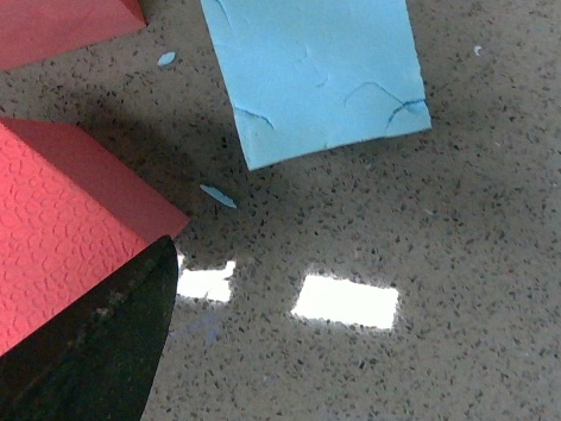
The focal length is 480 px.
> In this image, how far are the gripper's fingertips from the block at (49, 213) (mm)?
94 millimeters
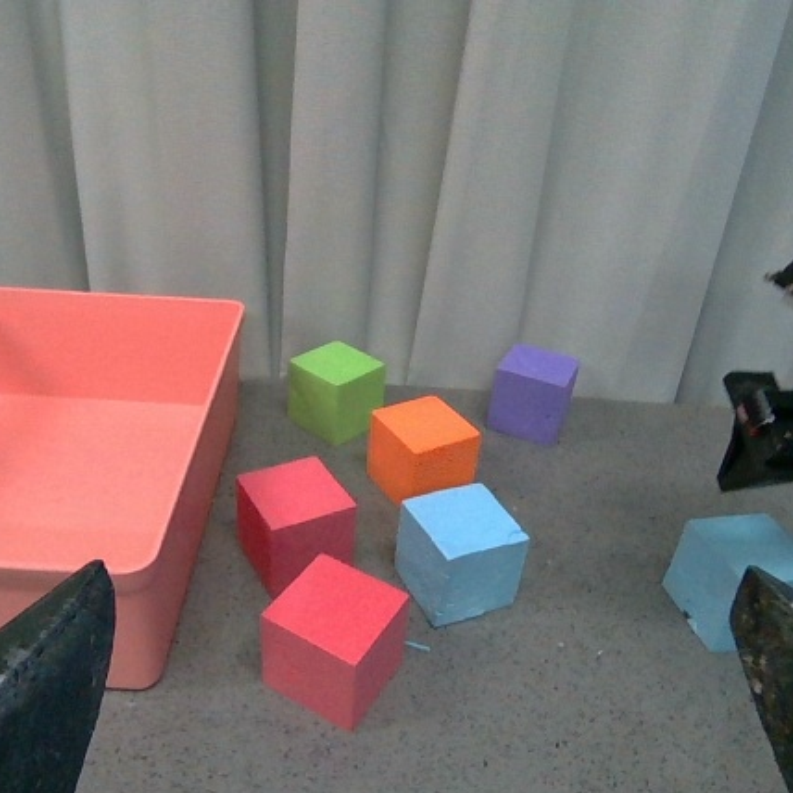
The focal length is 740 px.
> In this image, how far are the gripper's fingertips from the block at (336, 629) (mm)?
292 millimeters
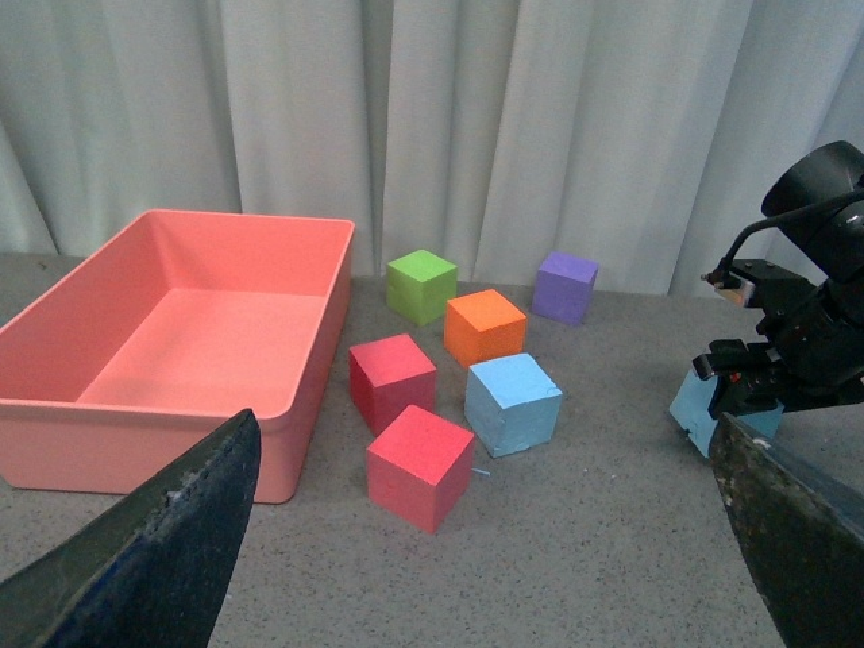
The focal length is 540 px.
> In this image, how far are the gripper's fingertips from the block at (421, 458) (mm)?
293 millimeters
